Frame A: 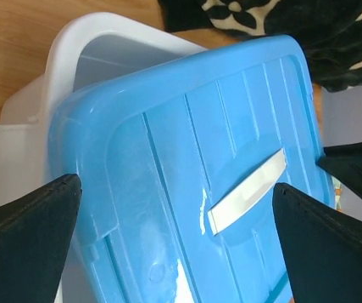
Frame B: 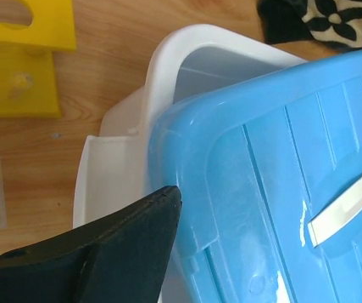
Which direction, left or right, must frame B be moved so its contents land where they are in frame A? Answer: left
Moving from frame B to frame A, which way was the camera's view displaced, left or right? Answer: right
